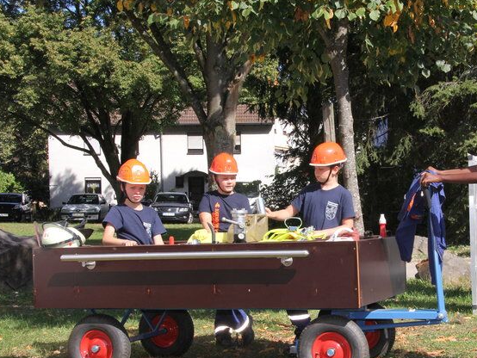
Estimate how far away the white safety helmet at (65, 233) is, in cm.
645.3
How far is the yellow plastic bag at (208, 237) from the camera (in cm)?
662.1
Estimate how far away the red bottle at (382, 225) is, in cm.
644.1
